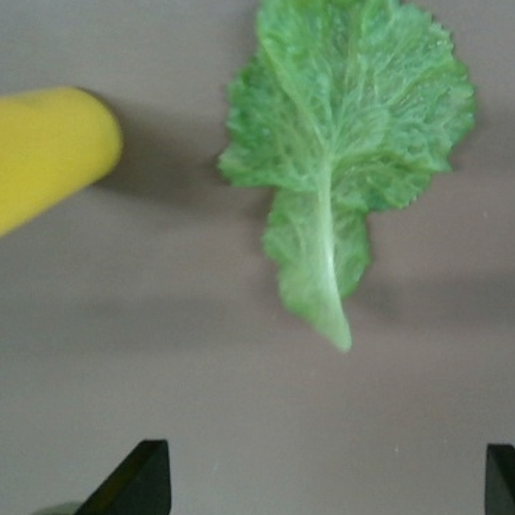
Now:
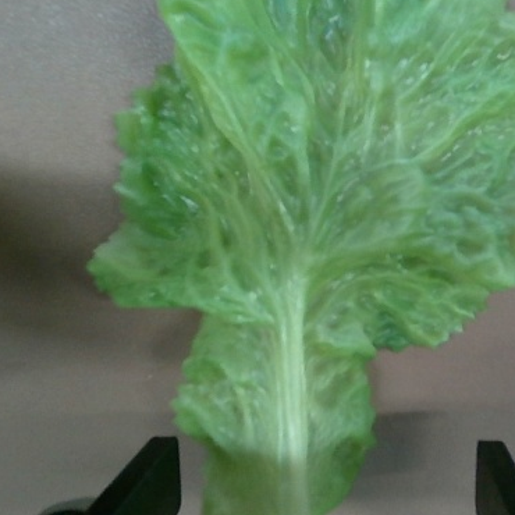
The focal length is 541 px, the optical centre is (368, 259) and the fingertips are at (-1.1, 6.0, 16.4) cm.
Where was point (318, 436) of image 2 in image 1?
[338, 253]
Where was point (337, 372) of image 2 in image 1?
[348, 220]
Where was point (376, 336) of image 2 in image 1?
[368, 202]
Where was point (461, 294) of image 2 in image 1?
[415, 178]
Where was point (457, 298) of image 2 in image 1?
[413, 180]
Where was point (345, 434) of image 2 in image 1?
[353, 253]
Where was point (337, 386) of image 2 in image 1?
[348, 228]
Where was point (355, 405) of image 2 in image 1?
[358, 239]
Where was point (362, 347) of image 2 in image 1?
[361, 205]
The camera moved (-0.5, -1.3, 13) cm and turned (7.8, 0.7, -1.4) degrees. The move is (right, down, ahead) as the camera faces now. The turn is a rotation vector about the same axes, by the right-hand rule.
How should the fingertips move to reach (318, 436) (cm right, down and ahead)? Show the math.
Same point in image 1: (338, 253)
Lens distortion: small
Corrected for the turn = (338, 253) rotated by (-7.8, -0.7, 1.4) degrees = (330, 326)
Disparity in y = 326 - 436 = -110 px
Pixels from centre = 326 - 259 = 67 px
Depth = (focal length × move down - pixels from centre × move ahead) / disparity = (541 × (-1.3) - 67 × 13) / (-110) = (-703.3 - 871) / (-110) = -1574.3 / (-110) = 14.3 cm
Right of the camera = (x - centre x) × depth / focal length = (318 - 368) × 14.3 / 541 = -1.3 cm
Down from the camera = (y - centre y) × depth / focal length = (436 - 259) × 14.3 / 541 = 4.7 cm
From the fingertips = (right, down, depth) - fingertips = (-1.3, 4.7, 14.3) - (-1.1, 6.0, 16.4) = (-0.2, -1.3, -2.1) cm
Between the fingers? maybe
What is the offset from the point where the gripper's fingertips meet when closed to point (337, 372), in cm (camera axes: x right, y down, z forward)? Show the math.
Same point in image 1: (348, 220)
Lens distortion: small
Corrected for the turn = (348, 220) rotated by (-7.8, -0.7, 1.4) degrees = (341, 293)
Disparity in y = 293 - 372 = -79 px
Pixels from centre = 293 - 259 = 34 px
Depth = (focal length × move down - pixels from centre × move ahead) / disparity = (541 × (-1.3) - 34 × 13) / (-79) = (-703.3 - 442) / (-79) = -1145.3 / (-79) = 14.5 cm
Right of the camera = (x - centre x) × depth / focal length = (337 - 368) × 14.5 / 541 = -0.8 cm
Down from the camera = (y - centre y) × depth / focal length = (372 - 259) × 14.5 / 541 = 3.0 cm
From the fingertips = (right, down, depth) - fingertips = (-0.8, 3.0, 14.5) - (-1.1, 6.0, 16.4) = (0.3, -3.0, -1.9) cm
Between the fingers? no
